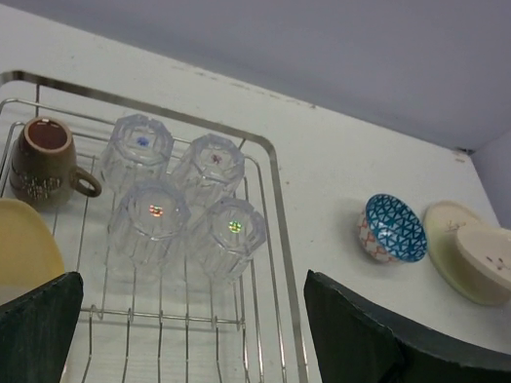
Input: If the goal is to get the brown mug at <46, 163> nearer the photo's vertical midline, should I tap its left or right side?
Output: Left
Input: Which way, right or left, should a helper shove the brown mug at <46, 163>, as seen by the camera, so the gap between it and the gripper shrinks?
Output: Right
